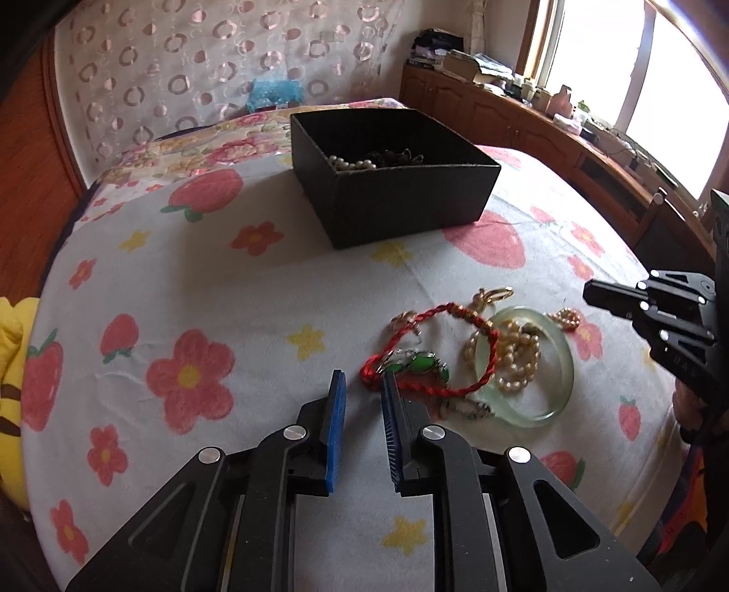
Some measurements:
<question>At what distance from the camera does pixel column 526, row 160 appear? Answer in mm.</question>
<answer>The range from the camera to pixel column 526, row 160 is 339 millimetres.</answer>
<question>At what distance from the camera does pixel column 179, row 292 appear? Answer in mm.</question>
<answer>The range from the camera to pixel column 179, row 292 is 147 millimetres.</answer>
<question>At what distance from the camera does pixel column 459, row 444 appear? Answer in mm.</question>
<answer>The range from the camera to pixel column 459, row 444 is 71 millimetres.</answer>
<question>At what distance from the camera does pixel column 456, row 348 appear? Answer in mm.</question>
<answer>The range from the camera to pixel column 456, row 348 is 146 millimetres.</answer>
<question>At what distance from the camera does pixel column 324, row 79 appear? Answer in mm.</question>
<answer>The range from the camera to pixel column 324, row 79 is 1429 millimetres.</answer>
